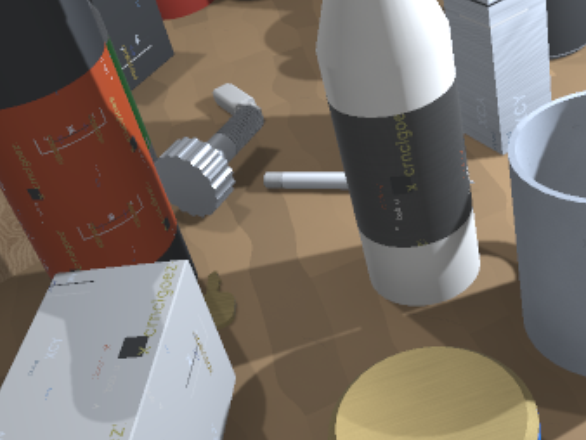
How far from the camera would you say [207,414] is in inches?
15.33

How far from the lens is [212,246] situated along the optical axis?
528 millimetres

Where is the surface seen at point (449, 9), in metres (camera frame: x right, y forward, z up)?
(0.091, 0.508, 0.122)

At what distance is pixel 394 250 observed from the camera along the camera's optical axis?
0.427 m

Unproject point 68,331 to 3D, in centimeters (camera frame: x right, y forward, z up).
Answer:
(-9.5, 36.7, -4.7)

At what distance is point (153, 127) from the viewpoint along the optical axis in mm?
665

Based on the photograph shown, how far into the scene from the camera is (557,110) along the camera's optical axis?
1.266 feet

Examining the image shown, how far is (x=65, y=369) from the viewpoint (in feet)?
1.145

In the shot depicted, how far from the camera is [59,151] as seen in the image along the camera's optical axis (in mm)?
406

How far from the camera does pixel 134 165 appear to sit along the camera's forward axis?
43.7 centimetres

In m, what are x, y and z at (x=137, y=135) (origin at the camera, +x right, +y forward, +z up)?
(-0.079, 0.443, 0.043)

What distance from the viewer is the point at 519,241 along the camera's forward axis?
1.241 feet
